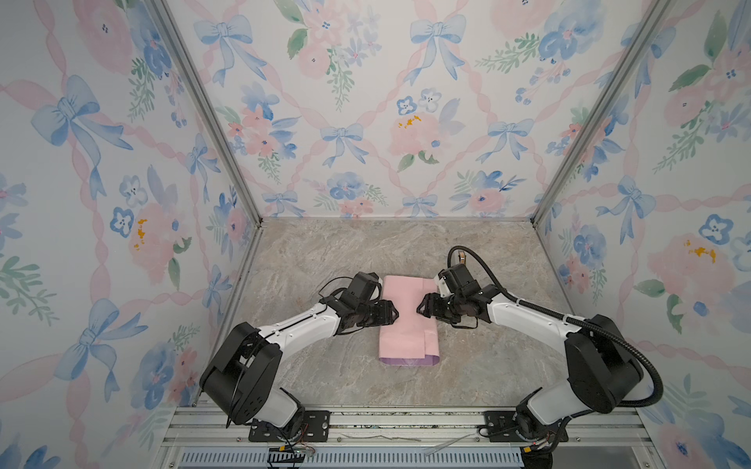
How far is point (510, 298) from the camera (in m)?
0.604
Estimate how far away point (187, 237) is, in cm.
82.9
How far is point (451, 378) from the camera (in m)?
0.839
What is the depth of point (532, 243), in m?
1.174
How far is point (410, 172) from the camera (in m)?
1.116
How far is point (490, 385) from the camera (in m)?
0.829
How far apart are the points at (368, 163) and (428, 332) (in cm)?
63.7
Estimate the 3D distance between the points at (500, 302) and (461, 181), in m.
0.663
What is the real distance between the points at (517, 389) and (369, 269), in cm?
59.6
